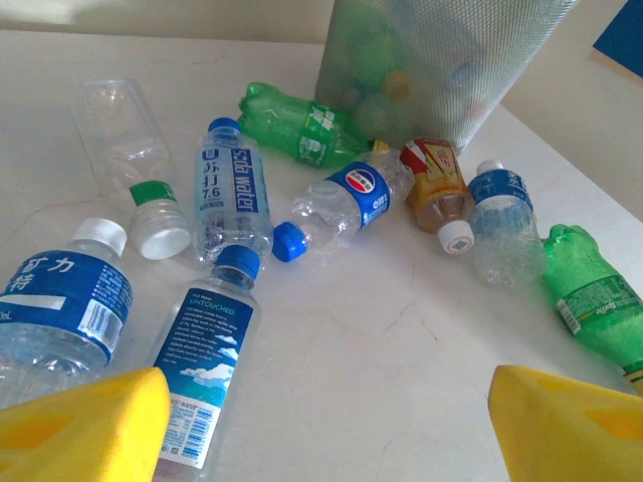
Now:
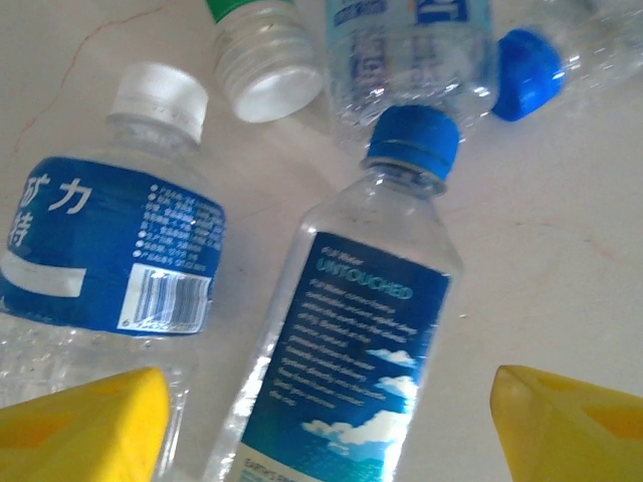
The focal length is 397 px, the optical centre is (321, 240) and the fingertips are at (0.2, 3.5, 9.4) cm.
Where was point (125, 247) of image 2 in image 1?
[88, 290]
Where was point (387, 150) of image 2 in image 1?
[224, 262]
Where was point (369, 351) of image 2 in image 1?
[214, 336]
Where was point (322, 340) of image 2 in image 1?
[191, 332]
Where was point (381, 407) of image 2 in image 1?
[220, 361]
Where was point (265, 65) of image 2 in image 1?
[162, 226]
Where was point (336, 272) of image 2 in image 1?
[199, 303]
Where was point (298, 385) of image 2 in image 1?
[178, 353]
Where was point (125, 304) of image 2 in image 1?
[83, 317]
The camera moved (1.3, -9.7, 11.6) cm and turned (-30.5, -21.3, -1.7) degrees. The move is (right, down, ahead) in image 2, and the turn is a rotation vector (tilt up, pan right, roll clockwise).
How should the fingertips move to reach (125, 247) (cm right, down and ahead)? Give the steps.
Match in image 1: (88, 290)
Lens distortion: small
Corrected for the turn = (88, 290) rotated by (30.5, 21.3, 1.7) degrees = (252, 70)
Disparity in y = 70 − 247 = -177 px
Pixels from centre = 70 − 240 = -170 px
Depth = (focal length × move down − pixels from centre × move ahead) / disparity = (397 × (-9.7) − (-170) × 11.6) / (-177) = (-3850.9 − (-1972)) / (-177) = -1878.9 / (-177) = 10.6 cm
Right of the camera = (x − centre x) × depth / focal length = (125 − 321) × 10.6 / 397 = -5.2 cm
Down from the camera = (y − centre y) × depth / focal length = (247 − 240) × 10.6 / 397 = 0.2 cm
Offset = (right, down, depth) − fingertips = (-5.2, 0.2, 10.6) − (0.2, 3.5, 9.4) = (-5.4, -3.3, 1.2) cm
Between the fingers? no
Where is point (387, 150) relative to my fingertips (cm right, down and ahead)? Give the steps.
Match in image 1: (224, 262)
Lens distortion: small
Corrected for the turn = (224, 262) rotated by (30.5, 21.3, 1.7) degrees = (378, 33)
Disparity in y = 33 − 150 = -117 px
Pixels from centre = 33 − 240 = -207 px
Depth = (focal length × move down − pixels from centre × move ahead) / disparity = (397 × (-9.7) − (-207) × 11.6) / (-117) = (-3850.9 − (-2401.2)) / (-117) = -1449.7 / (-117) = 12.4 cm
Right of the camera = (x − centre x) × depth / focal length = (387 − 321) × 12.4 / 397 = 2.1 cm
Down from the camera = (y − centre y) × depth / focal length = (150 − 240) × 12.4 / 397 = -2.8 cm
Offset = (right, down, depth) − fingertips = (2.1, -2.8, 12.4) − (0.2, 3.5, 9.4) = (1.9, -6.3, 3.0) cm
Between the fingers? no
